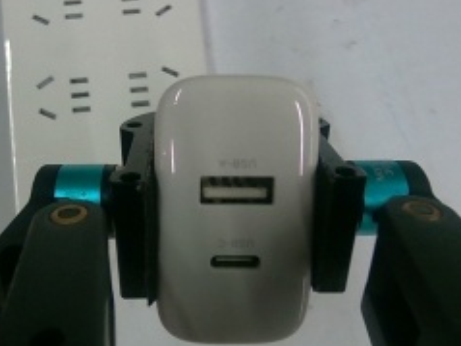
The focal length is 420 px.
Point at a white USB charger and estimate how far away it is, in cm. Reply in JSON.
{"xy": [234, 201], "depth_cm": 9.2}
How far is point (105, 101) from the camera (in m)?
0.177
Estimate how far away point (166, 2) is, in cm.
18.4
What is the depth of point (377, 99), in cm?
21.6
